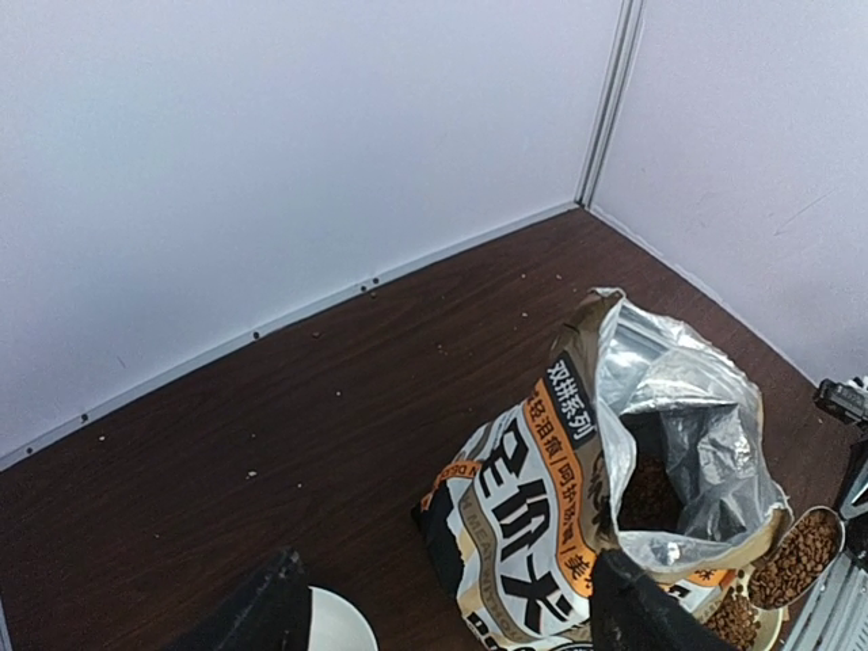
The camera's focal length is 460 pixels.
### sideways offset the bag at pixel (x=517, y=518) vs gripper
0.035 m right

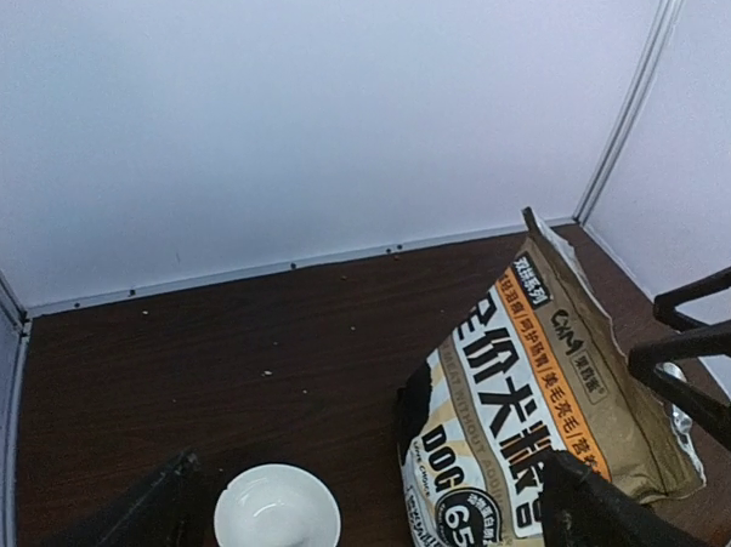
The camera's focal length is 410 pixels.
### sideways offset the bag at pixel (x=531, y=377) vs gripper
0.117 m right

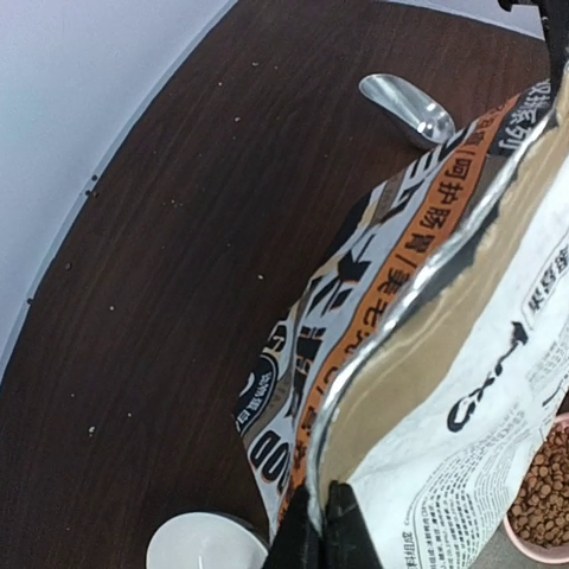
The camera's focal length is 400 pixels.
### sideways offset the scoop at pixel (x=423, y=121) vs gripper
0.109 m right

